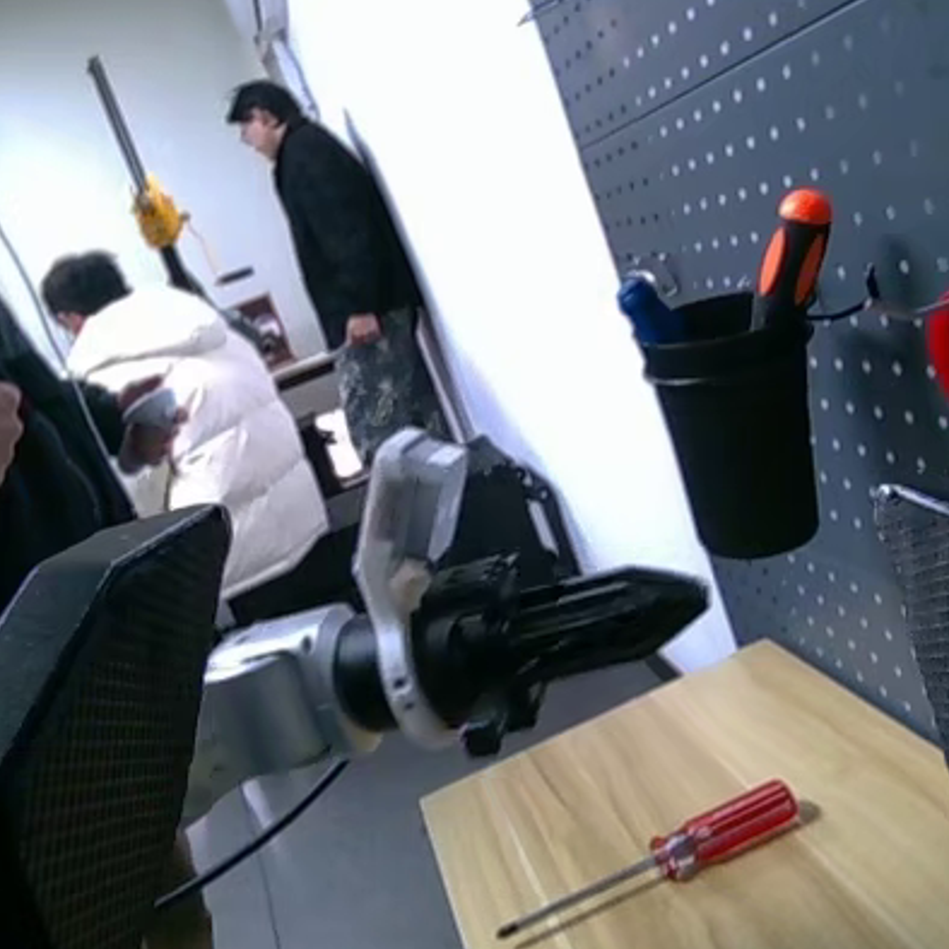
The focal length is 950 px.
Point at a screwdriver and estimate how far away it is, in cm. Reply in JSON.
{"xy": [668, 851], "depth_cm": 52.5}
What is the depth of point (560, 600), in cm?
36.7
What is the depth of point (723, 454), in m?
0.441
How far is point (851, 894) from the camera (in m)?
0.464
